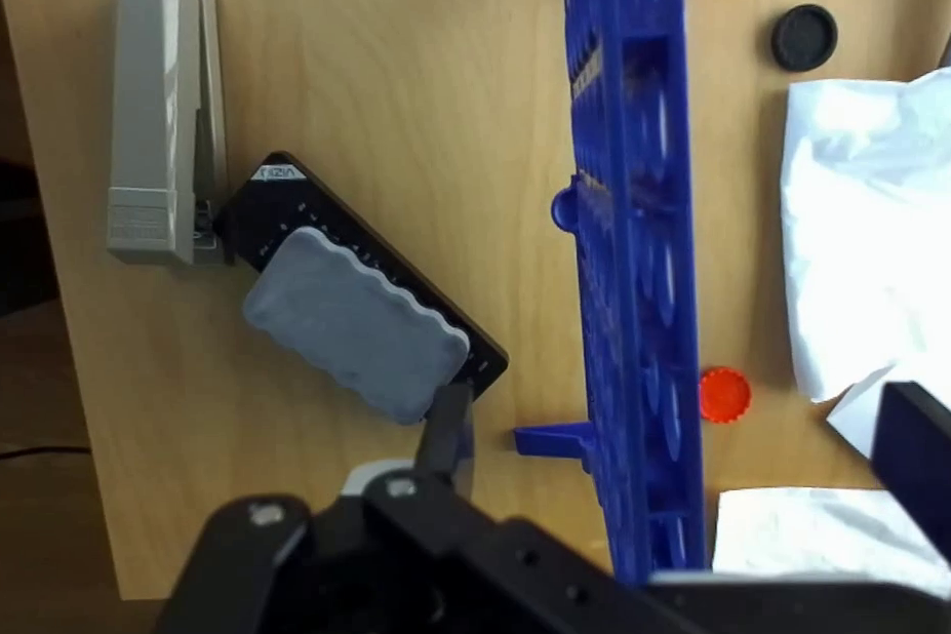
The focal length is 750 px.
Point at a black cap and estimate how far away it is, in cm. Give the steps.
Pixel: (803, 38)
Opposite edges: (804, 4), (804, 71)
Apparent size = 71 - 4 = 67 px
True size ≈ 3.0 cm
Depth = focal length * true size / apparent size = 750 * 3.0 / 67 = 33.6 cm
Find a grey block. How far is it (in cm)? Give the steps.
Pixel: (324, 303)
Opposite edges: (326, 370), (387, 280)
Apparent size = sqrt((387 - 326)^2 + (370 - 280)^2) = 109 px
True size ≈ 5.5 cm
Depth = focal length * true size / apparent size = 750 * 5.5 / 109 = 37.8 cm
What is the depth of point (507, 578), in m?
0.087
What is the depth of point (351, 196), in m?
0.395
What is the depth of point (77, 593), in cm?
130.0
